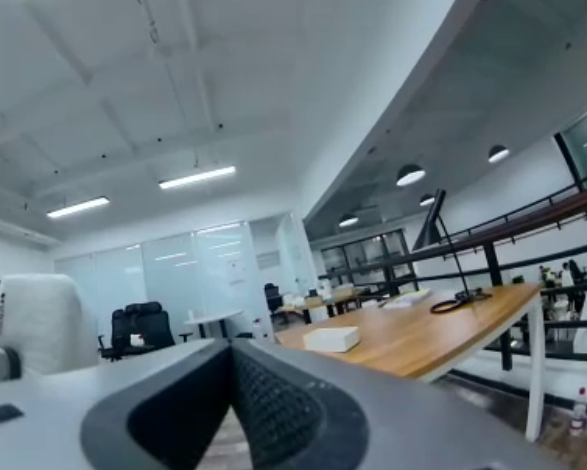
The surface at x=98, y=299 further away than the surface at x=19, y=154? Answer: Yes
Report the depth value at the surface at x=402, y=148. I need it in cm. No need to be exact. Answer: Looks like 567cm.
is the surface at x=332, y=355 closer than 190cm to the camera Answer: Yes
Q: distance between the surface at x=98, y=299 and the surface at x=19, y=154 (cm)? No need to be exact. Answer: 317cm or so.
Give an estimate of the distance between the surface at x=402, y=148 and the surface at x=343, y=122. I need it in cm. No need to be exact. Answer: Around 393cm.
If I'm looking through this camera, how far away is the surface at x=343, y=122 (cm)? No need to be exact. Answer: Approximately 250cm.
